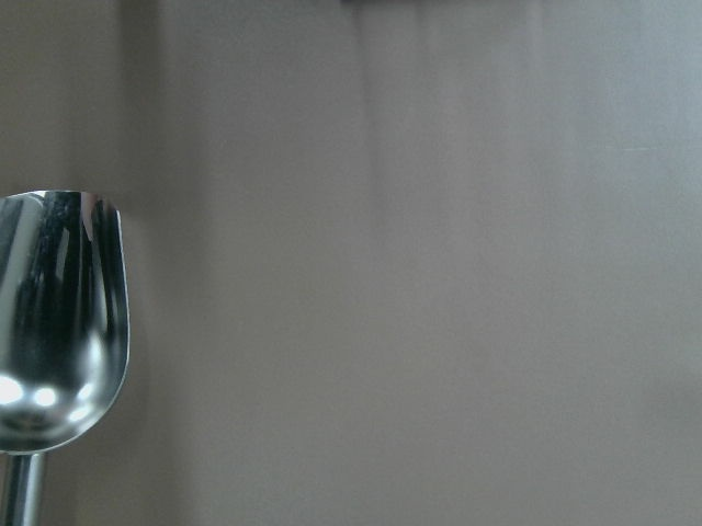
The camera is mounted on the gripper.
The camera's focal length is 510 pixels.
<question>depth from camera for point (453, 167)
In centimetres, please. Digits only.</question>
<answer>35.0</answer>
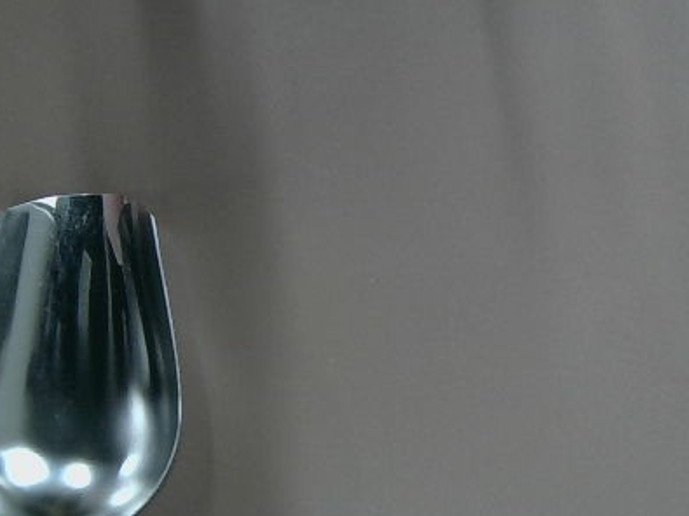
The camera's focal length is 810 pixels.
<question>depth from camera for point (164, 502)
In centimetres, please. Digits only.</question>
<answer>36.7</answer>
